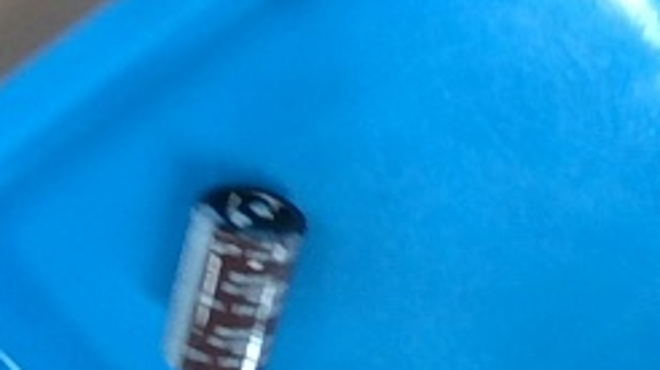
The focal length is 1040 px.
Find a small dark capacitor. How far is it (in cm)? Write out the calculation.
Position in the image: (240, 285)
Edges: (178, 270), (284, 300)
Apparent span = √((284 − 178)² + (300 − 270)²) = 110 px
Physical span ≈ 2.8 cm
Distance = focal length × physical span ÷ apparent span = 1040 × 2.8 ÷ 110 = 26.5 cm
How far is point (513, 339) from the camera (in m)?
0.298
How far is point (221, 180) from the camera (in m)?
0.284
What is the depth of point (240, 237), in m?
0.259
